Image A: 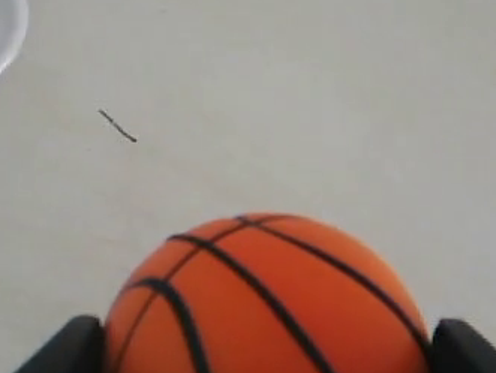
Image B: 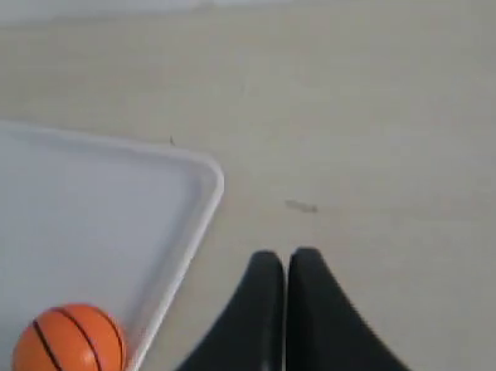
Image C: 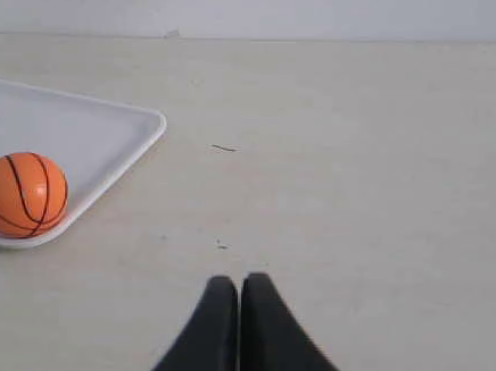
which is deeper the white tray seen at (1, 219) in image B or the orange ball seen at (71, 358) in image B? The white tray.
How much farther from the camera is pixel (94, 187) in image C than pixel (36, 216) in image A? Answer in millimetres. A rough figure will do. 102 mm.
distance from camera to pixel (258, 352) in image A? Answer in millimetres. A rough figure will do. Roughly 99 mm.
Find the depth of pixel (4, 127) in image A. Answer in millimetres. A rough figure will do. Roughly 337 mm.
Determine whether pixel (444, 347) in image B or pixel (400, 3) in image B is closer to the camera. Pixel (444, 347) in image B.
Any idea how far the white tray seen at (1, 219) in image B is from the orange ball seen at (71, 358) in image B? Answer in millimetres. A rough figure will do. Roughly 188 mm.
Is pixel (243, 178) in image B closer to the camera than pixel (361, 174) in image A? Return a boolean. False
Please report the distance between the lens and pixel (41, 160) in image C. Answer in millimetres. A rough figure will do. Roughly 383 mm.
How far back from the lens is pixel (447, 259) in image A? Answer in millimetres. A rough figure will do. Roughly 404 mm.
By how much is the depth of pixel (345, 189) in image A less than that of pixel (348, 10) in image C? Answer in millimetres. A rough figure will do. 245 mm.
